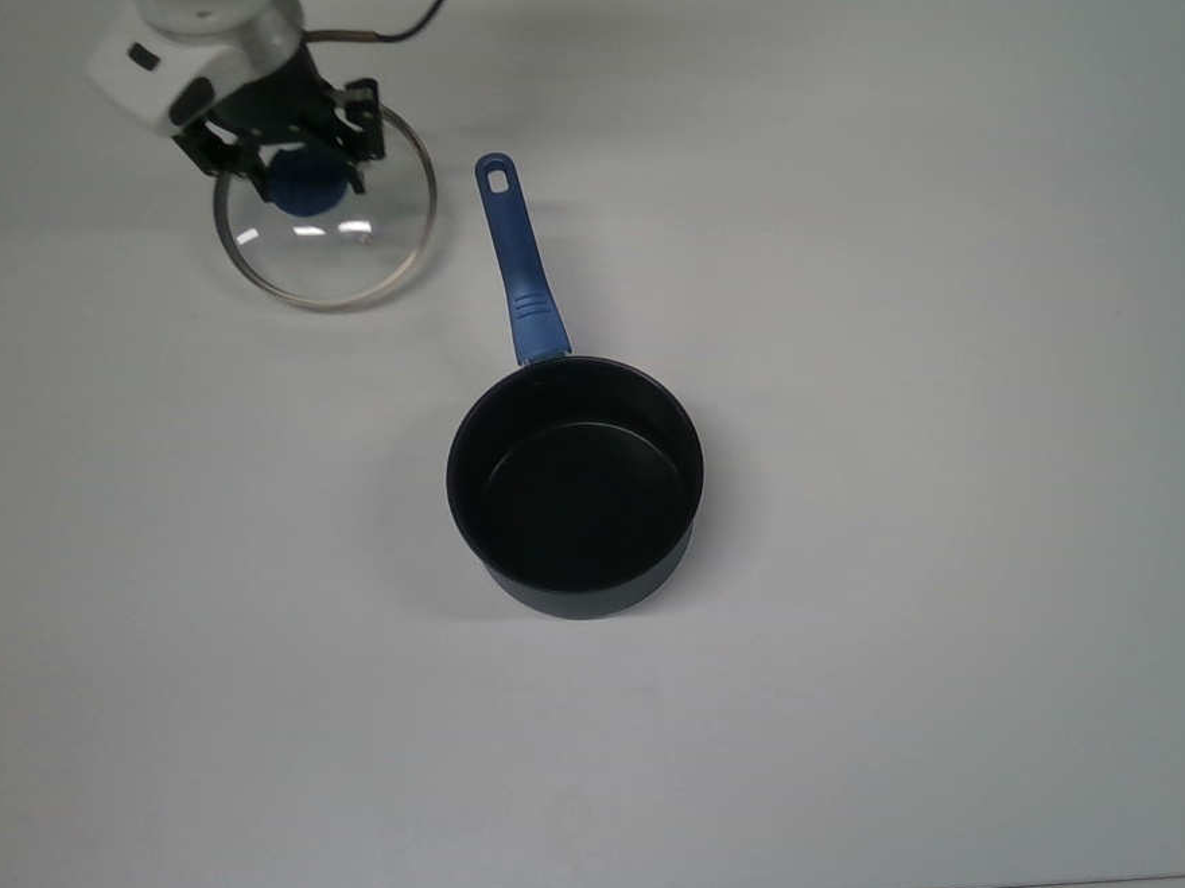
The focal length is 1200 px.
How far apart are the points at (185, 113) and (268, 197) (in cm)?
19.0
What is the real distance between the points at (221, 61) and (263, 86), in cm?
4.9
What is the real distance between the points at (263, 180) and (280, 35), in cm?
19.0
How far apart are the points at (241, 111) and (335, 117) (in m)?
0.099
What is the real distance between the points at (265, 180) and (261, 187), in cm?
0.8
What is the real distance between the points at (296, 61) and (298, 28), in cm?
2.9
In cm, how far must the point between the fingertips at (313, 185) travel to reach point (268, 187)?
3.2
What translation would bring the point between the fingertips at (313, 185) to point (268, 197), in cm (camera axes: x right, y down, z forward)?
-2.8, 1.2, -1.4
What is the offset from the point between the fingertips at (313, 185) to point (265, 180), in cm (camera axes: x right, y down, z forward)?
-2.8, 0.1, -2.0
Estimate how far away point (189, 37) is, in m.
0.682
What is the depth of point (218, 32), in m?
0.682
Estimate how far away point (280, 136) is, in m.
0.828
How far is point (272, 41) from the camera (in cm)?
71.1
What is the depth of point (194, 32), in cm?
68.1
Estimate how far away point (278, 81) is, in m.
0.746
